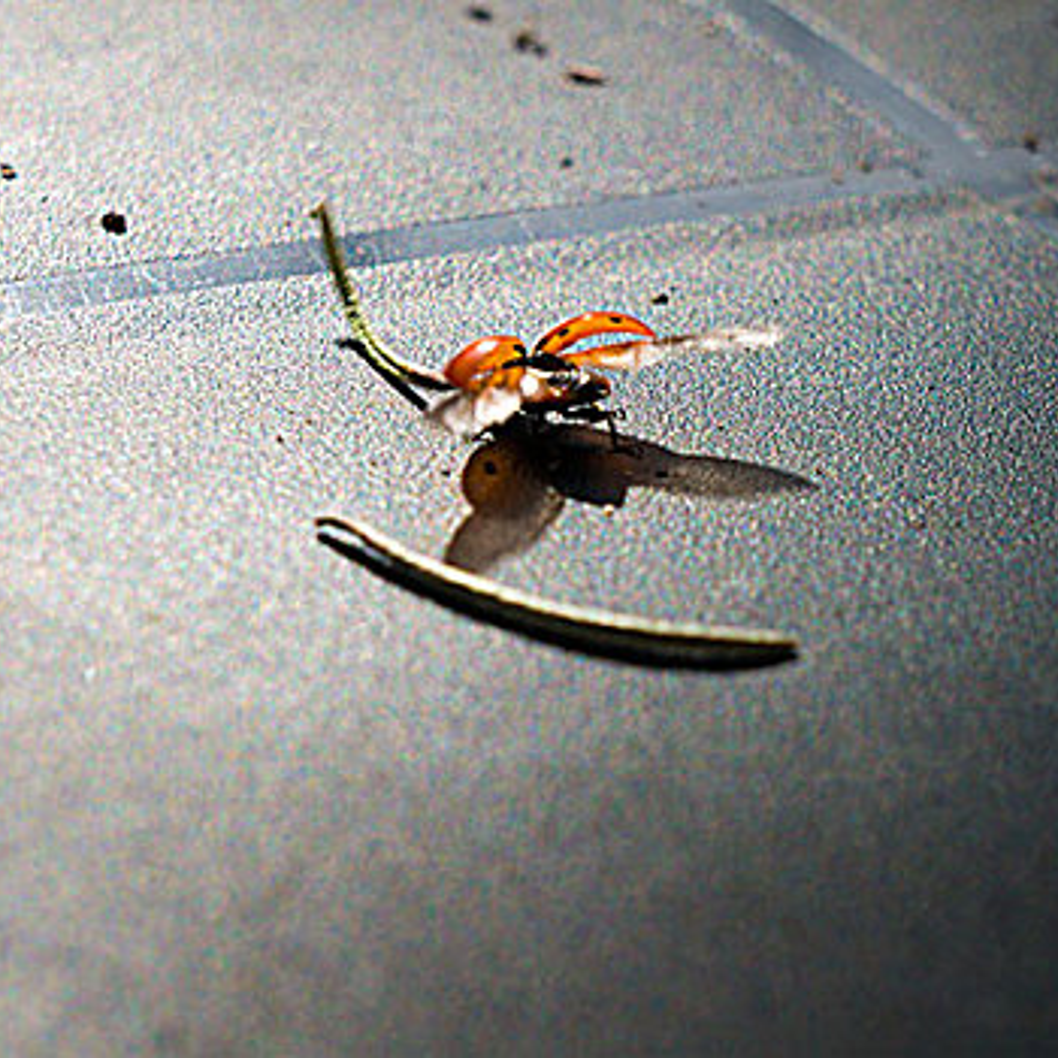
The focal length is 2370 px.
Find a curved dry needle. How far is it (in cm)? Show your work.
Location: (554, 612)
Opposite edges: (318, 539), (796, 654)
Apparent size = √((796 - 318)² + (654 - 539)²) = 492 px
True size ≈ 2.0 cm
Distance = focal length × true size / apparent size = 2370 × 2.0 / 492 = 9.6 cm
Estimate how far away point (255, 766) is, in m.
0.090
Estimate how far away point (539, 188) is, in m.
0.129
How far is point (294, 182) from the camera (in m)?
0.127
